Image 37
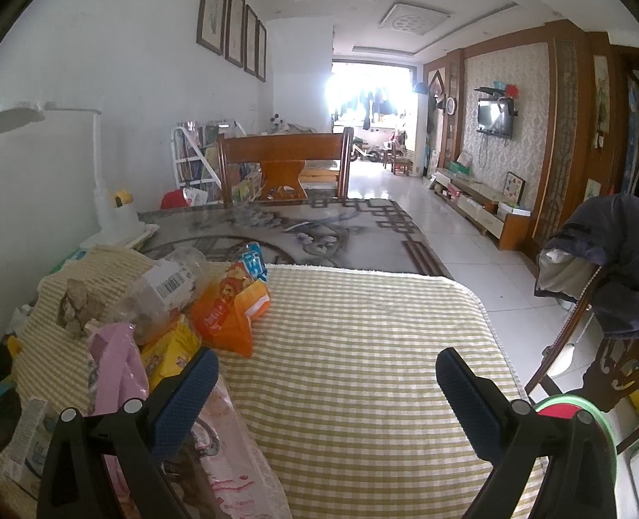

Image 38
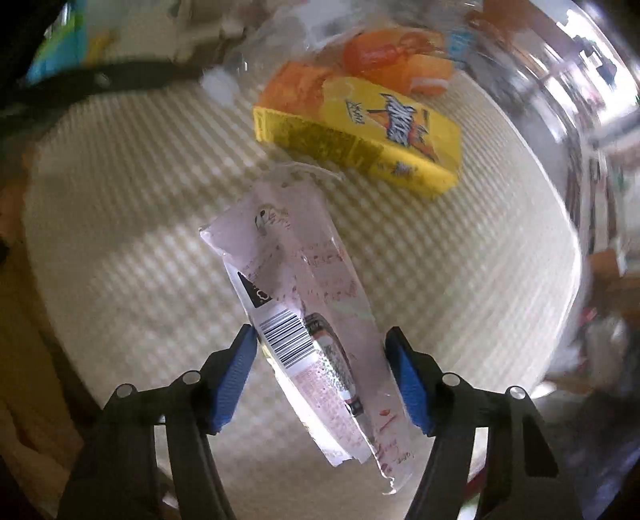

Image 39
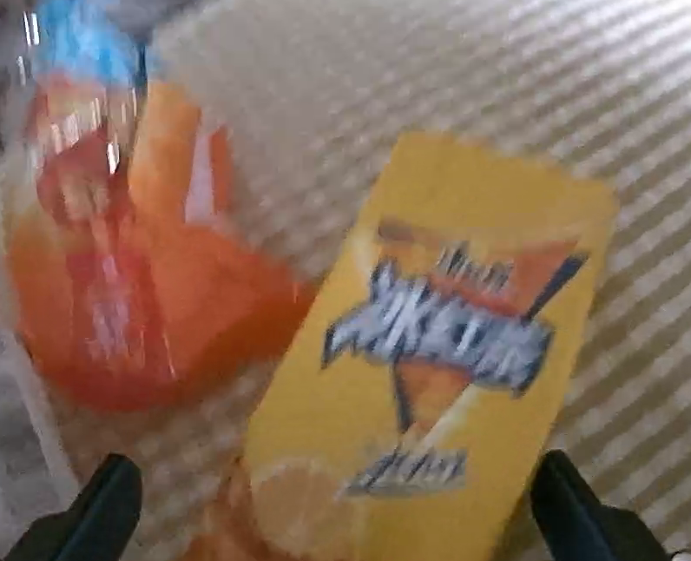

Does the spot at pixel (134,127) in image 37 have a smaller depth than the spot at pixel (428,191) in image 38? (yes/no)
No.

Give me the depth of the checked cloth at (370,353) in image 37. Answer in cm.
27.0

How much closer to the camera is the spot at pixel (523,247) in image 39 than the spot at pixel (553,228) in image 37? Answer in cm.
152.8

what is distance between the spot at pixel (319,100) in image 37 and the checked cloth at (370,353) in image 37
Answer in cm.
370.5

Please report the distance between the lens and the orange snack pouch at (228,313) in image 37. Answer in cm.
28.2

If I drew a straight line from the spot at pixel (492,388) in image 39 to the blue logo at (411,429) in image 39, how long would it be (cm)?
1.8

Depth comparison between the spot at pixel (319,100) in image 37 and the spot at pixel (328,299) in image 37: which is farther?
spot at pixel (319,100) in image 37

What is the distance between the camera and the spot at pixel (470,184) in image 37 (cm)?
273.8

